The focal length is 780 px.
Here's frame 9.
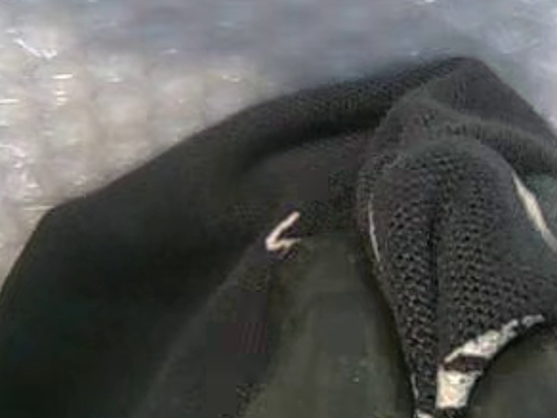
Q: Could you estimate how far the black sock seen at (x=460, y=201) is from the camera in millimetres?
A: Approx. 65 mm
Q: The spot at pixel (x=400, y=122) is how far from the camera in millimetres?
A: Approx. 85 mm
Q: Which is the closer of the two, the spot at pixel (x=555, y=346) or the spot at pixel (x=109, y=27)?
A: The spot at pixel (x=555, y=346)
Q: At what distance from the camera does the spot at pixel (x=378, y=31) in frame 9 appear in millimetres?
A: Approx. 112 mm
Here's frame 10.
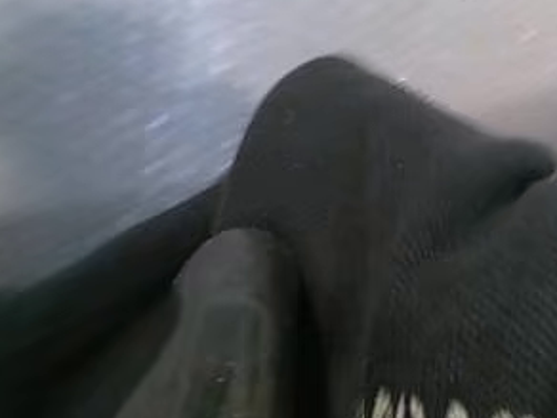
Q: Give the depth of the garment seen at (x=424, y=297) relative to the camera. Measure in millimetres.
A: Approx. 76 mm
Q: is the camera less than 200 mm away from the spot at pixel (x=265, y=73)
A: No
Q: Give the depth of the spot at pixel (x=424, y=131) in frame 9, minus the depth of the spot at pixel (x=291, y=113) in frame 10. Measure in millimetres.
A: -24 mm
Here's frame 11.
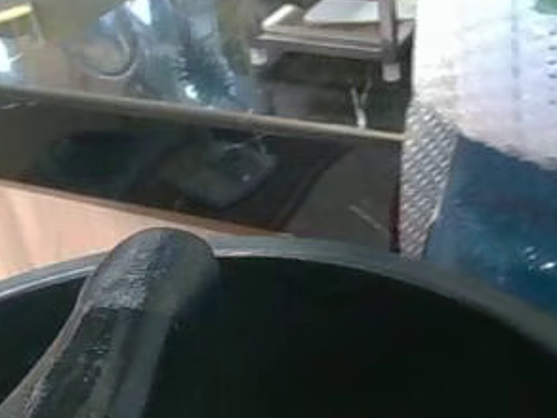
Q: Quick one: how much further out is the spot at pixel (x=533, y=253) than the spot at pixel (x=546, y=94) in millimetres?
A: Approx. 68 mm
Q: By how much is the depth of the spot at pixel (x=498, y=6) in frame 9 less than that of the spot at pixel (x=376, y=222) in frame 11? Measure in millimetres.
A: 403 mm
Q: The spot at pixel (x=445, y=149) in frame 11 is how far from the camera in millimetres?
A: Approx. 370 mm
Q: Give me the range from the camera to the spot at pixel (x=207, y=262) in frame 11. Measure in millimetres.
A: Approx. 95 mm
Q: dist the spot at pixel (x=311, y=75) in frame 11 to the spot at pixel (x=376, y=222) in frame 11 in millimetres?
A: Approx. 116 mm
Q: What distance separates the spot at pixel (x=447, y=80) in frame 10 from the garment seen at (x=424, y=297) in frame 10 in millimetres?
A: Approx. 253 mm
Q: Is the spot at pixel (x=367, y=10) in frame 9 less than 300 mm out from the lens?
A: Yes
